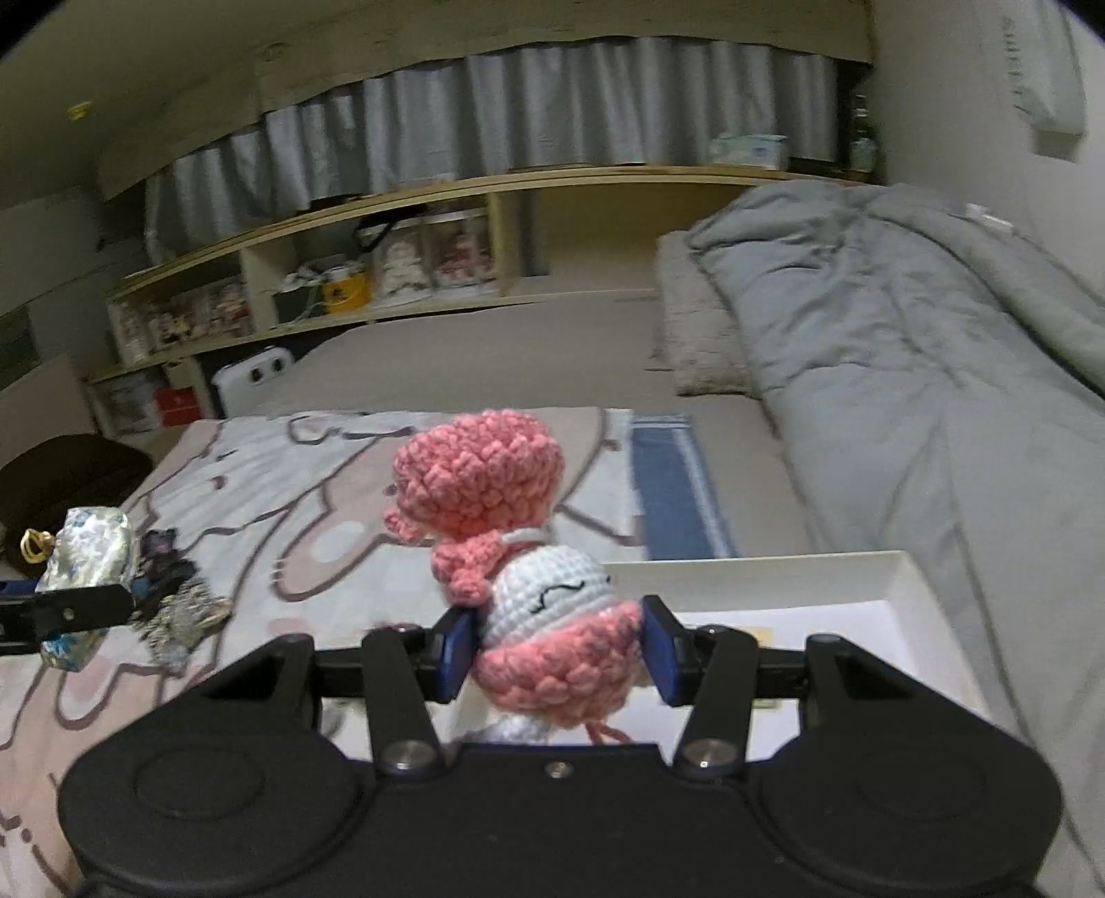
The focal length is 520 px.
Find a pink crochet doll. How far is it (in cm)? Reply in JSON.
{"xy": [477, 481], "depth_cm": 13.3}
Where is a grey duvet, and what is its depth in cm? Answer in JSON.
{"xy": [926, 356], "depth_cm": 46.9}
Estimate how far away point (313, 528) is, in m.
0.50
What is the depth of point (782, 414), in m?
0.57
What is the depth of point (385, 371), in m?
0.88
